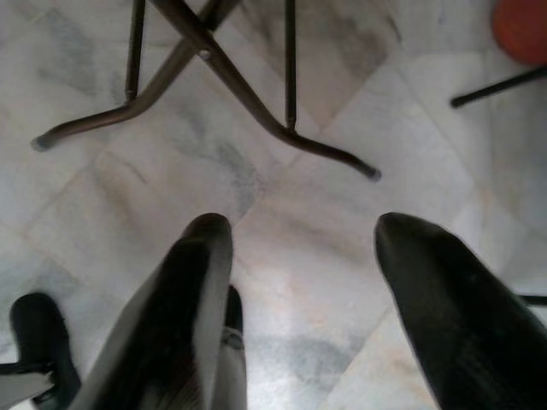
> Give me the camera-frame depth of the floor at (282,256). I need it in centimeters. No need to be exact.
65 centimeters
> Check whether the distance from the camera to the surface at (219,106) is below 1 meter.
yes
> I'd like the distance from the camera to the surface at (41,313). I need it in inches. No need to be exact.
22 inches
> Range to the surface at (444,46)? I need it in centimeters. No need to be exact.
83 centimeters
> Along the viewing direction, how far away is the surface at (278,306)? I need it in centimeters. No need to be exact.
63 centimeters
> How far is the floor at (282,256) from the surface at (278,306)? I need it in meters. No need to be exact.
0.09 meters
